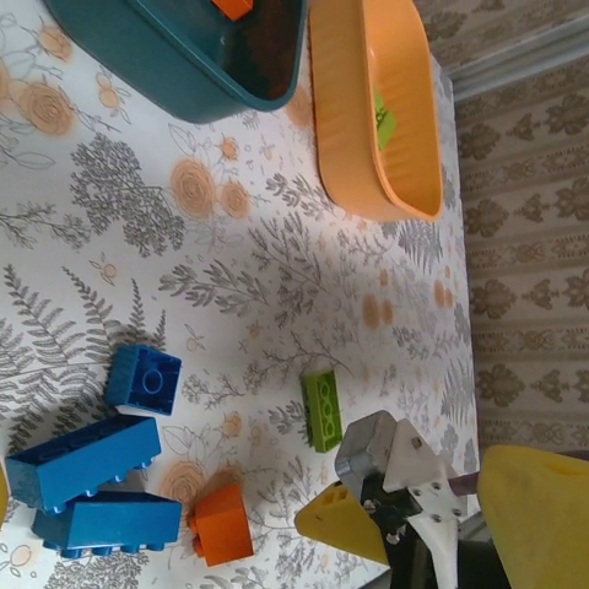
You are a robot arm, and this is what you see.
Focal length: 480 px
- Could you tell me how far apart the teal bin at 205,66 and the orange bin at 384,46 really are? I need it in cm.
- I'd say 38.6cm.
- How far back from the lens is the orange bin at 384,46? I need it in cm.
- It's about 53.9cm away.
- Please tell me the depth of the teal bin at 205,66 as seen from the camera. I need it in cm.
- About 24.5cm from the camera.
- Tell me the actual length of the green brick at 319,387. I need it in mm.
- That's around 63mm.
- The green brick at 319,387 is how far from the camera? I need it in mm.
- About 390mm from the camera.
